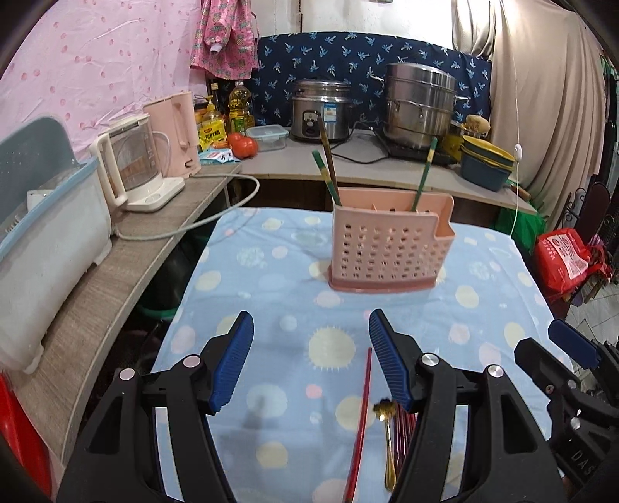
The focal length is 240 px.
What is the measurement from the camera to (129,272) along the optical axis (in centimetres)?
30.9

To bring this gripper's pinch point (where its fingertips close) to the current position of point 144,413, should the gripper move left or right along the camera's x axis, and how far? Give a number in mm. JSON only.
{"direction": "left", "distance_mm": 54}

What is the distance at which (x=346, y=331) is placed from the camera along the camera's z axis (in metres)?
0.314

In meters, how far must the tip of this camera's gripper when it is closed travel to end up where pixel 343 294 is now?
0.242

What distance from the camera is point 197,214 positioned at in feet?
1.496

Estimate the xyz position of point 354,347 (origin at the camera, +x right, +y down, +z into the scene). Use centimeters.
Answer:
(5.9, 12.8, 29.4)

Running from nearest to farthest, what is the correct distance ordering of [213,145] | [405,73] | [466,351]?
1. [466,351]
2. [405,73]
3. [213,145]

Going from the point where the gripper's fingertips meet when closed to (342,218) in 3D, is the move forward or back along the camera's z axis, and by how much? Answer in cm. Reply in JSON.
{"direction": "forward", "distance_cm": 16.0}

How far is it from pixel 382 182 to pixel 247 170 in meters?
0.399

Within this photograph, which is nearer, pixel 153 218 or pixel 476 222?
pixel 153 218

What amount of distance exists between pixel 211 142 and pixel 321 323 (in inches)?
30.24

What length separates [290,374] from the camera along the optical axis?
26.6 centimetres

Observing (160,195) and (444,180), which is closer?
(160,195)

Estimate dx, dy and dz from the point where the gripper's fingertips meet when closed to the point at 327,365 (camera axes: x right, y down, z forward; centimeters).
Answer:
(2.2, 11.0, 14.5)

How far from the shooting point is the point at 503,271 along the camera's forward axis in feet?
1.266

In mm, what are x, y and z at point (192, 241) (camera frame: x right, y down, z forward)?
(-352, -29, 651)

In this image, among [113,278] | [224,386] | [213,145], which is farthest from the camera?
[213,145]

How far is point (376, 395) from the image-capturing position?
9.47 inches

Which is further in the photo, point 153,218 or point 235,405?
point 153,218

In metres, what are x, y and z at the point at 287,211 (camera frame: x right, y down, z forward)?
(-0.052, -0.091, 0.550)

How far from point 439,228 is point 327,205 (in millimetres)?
521

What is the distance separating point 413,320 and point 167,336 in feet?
1.240

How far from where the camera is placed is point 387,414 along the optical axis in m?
0.217

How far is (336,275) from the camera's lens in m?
0.358

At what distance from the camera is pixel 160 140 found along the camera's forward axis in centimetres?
47.9

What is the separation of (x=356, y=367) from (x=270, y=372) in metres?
0.109

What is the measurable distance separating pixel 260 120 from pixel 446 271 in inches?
46.46
